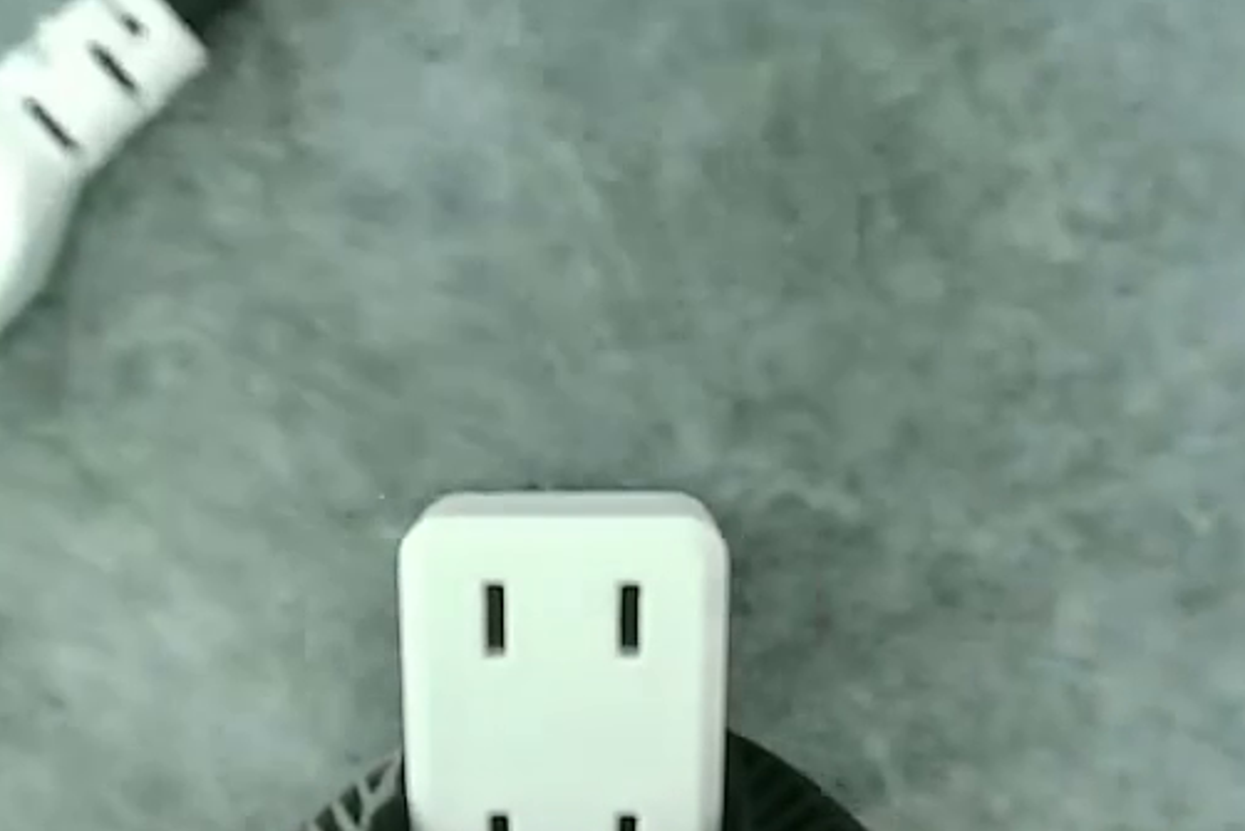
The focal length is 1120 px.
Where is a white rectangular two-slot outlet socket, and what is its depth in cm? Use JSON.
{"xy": [564, 616], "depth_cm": 9.7}
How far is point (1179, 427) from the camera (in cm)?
12.4
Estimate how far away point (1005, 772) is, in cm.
13.2
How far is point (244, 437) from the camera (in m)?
0.114
